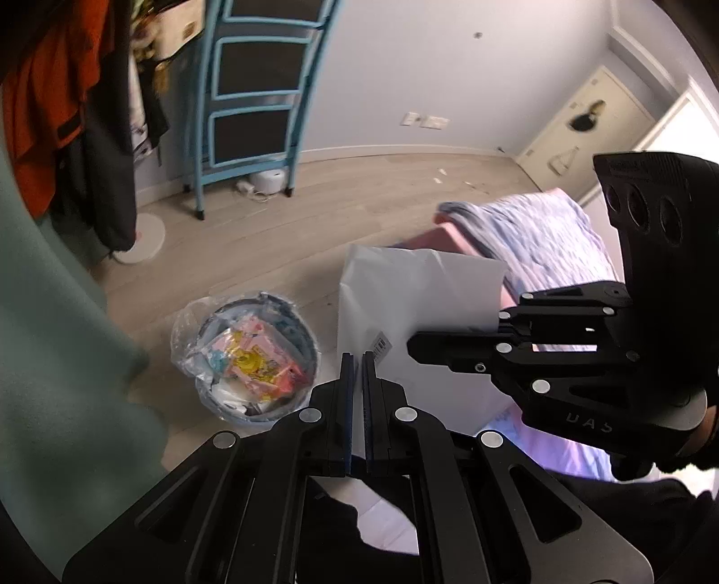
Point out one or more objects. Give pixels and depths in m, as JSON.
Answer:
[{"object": "floor", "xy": [360, 198], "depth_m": 1.222}, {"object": "trash bin", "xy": [265, 360], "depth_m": 0.502}]

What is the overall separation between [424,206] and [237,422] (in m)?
1.32

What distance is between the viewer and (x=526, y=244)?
0.68m

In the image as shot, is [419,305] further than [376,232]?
No

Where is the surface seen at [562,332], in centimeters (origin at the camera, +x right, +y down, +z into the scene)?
(10.1, 2.0, 10.8)

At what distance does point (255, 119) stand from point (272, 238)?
427 millimetres

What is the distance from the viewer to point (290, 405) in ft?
1.46

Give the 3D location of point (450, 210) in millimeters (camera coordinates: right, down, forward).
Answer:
(227, -197, 629)

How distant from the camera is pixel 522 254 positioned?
2.078 feet

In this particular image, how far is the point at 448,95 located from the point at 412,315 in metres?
1.70

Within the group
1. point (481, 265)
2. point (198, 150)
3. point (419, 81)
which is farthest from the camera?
point (419, 81)

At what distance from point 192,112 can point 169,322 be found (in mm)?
617

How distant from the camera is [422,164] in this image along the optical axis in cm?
162.5

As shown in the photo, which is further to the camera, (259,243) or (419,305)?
(259,243)

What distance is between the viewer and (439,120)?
1457mm

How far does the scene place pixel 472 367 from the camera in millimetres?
107

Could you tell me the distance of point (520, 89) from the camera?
1478 millimetres

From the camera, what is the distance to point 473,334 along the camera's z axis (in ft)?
0.37
